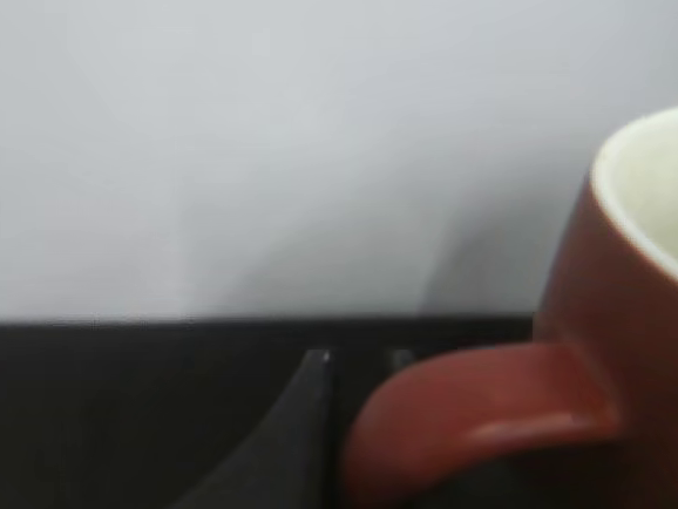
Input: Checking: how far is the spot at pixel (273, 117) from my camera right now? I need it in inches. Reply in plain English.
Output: Its depth is about 6.5 inches.
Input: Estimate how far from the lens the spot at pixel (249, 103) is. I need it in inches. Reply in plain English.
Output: Somewhere near 6.4 inches.
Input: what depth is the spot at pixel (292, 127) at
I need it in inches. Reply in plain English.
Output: It's 6.5 inches away.
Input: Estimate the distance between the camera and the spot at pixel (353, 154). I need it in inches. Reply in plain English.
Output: It's about 6.8 inches away.
